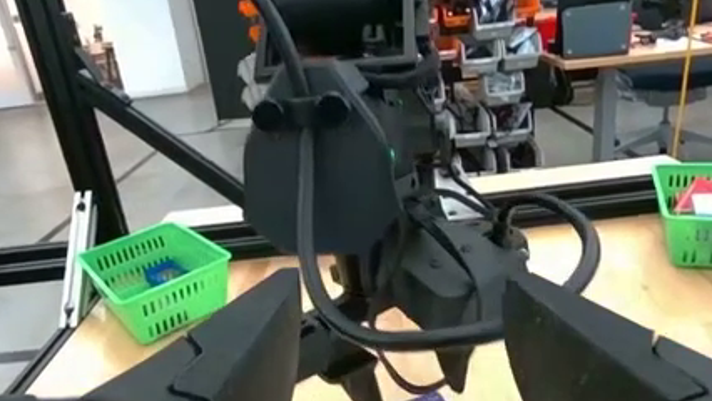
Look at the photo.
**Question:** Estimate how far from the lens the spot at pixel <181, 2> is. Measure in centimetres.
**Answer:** 486.2 cm

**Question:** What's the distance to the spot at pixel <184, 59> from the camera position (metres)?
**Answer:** 5.024 m

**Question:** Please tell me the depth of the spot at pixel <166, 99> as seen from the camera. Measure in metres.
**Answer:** 5.120 m

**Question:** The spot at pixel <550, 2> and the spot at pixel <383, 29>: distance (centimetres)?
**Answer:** 240.9 cm

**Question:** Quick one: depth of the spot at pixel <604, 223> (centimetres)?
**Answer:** 61.1 cm

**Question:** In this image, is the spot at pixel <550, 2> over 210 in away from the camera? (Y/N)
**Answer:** N

